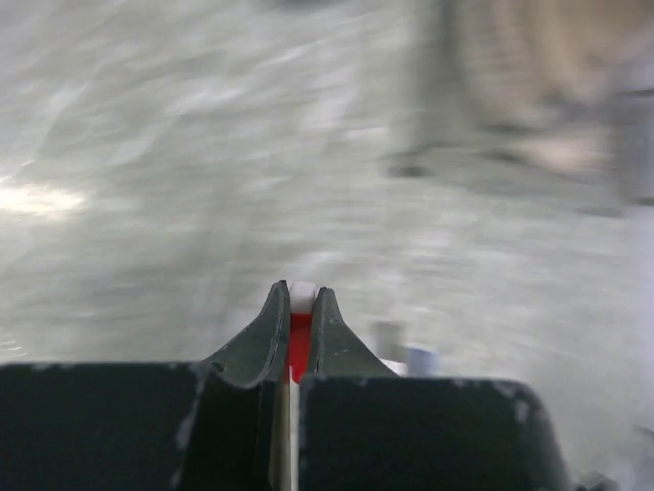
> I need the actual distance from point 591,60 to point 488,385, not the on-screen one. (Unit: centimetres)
52 centimetres
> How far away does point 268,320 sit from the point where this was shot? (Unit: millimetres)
105 millimetres
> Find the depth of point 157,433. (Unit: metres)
0.03 metres
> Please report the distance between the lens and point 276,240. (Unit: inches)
12 inches
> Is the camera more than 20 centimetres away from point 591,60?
yep
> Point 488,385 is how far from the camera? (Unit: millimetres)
33 millimetres
